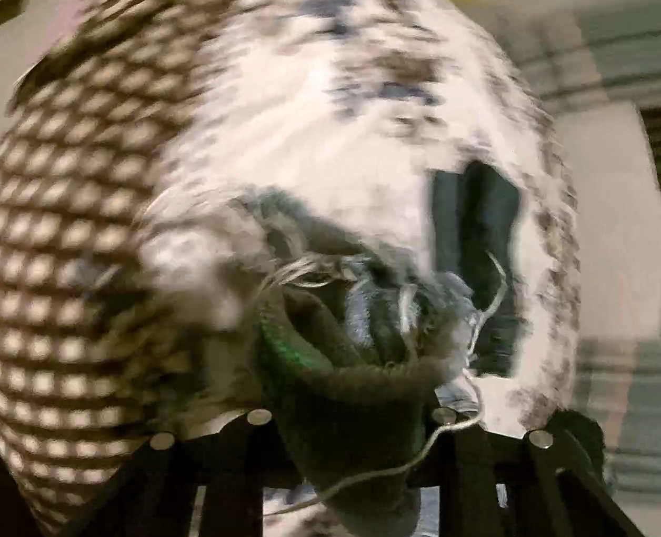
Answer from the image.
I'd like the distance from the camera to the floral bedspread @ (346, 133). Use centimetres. 41.8 centimetres
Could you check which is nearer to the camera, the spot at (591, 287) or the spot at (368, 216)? the spot at (368, 216)
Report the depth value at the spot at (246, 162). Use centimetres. 33.3 centimetres
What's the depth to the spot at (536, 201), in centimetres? 92.1 centimetres
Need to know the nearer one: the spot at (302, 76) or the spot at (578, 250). the spot at (302, 76)
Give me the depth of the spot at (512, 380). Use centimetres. 76.4 centimetres
